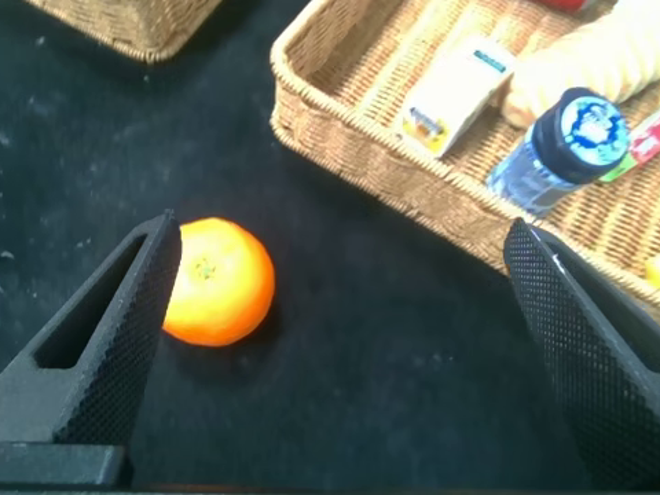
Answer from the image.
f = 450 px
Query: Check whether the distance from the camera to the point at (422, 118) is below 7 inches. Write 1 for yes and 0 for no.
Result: 0
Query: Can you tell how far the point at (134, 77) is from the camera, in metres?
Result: 0.336 metres.
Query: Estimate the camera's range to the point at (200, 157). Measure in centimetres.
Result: 31.9 centimetres.
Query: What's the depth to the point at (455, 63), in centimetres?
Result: 31.1 centimetres.
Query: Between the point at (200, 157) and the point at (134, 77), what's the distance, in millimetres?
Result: 88 millimetres.
